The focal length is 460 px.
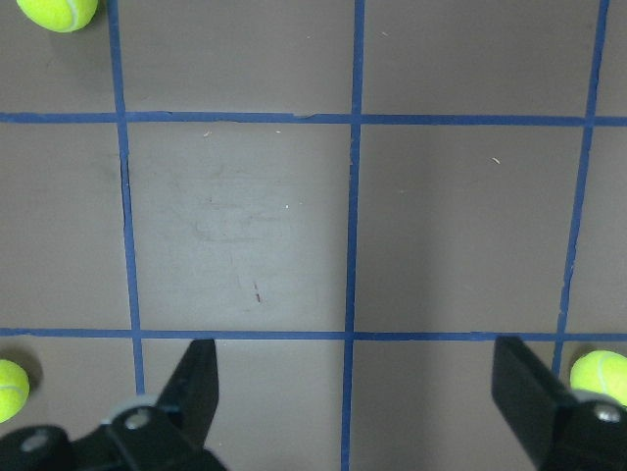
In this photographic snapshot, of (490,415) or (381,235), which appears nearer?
(381,235)

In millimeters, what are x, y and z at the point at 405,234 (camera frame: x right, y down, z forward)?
(89, 0, 487)

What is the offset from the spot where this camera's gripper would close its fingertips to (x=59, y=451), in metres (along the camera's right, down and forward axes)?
(-0.064, 0.005, -0.067)

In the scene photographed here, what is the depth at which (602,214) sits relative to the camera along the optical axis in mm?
484

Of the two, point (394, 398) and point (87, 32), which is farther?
point (394, 398)

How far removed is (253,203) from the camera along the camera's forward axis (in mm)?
480

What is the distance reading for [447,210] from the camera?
1.581 ft

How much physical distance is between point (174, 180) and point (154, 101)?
80 mm

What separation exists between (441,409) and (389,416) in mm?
61

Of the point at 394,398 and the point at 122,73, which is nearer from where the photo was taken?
the point at 122,73

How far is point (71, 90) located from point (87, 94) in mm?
17

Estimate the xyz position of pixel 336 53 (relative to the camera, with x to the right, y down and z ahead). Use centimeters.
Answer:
(1.5, -17.7, 44.9)

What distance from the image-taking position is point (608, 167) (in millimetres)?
474

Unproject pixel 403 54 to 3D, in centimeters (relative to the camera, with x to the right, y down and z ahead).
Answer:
(8.0, -17.6, 44.9)

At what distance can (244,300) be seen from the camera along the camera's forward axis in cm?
50.2

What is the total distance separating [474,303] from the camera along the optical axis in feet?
1.65

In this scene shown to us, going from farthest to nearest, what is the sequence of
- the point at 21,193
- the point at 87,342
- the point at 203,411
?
the point at 87,342 → the point at 21,193 → the point at 203,411

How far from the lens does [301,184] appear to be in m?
0.48

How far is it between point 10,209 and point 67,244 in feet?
0.22

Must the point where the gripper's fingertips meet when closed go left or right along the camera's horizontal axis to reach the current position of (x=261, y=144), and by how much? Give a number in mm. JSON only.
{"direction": "left", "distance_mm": 73}

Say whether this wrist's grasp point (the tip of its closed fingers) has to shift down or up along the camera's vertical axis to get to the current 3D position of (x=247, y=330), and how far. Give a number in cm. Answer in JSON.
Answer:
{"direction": "down", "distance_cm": 6.8}

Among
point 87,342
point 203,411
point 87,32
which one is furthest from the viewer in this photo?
point 87,342

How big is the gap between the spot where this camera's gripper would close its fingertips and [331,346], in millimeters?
365

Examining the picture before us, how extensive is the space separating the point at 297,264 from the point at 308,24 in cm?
24.1

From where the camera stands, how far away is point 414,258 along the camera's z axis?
1.617 ft

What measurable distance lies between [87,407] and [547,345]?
0.53 metres

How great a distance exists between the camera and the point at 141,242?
48.8 cm
